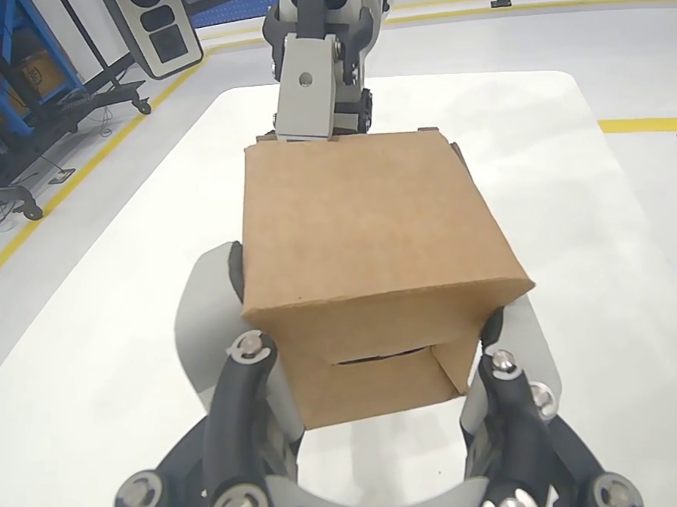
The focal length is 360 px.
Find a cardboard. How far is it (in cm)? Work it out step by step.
Pixel: (379, 262)
Opposite edges: (244, 287), (522, 269)
Apparent size = sqrt((522 - 244)**2 + (287 - 269)**2) = 279 px
Physical size ~ 7.4 cm
Distance from the camera = focal length * physical size / apparent size = 360 * 7.4 / 279 = 9.5 cm
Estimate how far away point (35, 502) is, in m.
0.230
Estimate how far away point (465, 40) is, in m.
2.239
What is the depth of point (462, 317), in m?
0.107
